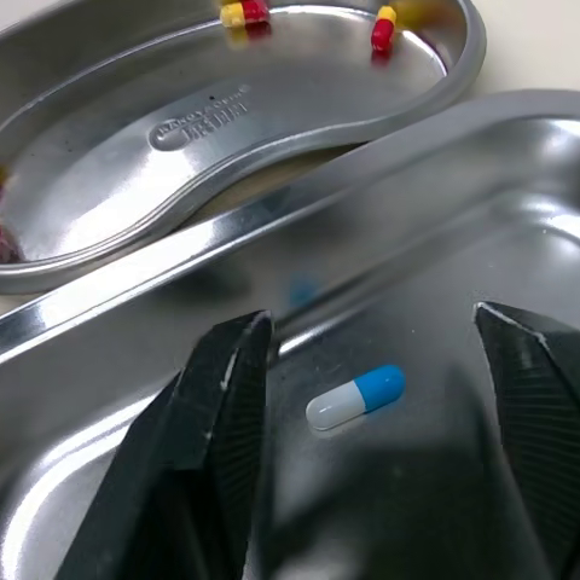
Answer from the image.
If the photo is cropped starting at the lower edge, would the red-yellow capsule @ <383, 33> be removed before the blue-white capsule @ <378, 387>?
A) no
B) yes
Answer:
A)
If the blue-white capsule @ <378, 387> were put where the red-yellow capsule @ <383, 33> is and the red-yellow capsule @ <383, 33> where the blue-white capsule @ <378, 387> is, would the red-yellow capsule @ <383, 33> be moving toward the camera?
A) no
B) yes
Answer:
B)
Is a right pan the correct fix for the blue-white capsule @ <378, 387> being off-centre?
A) yes
B) no
Answer:
A)
Sliding the camera sideways to centre the tray @ <563, 206>, which way should it move, right or left?
A) left
B) right
Answer:
B)
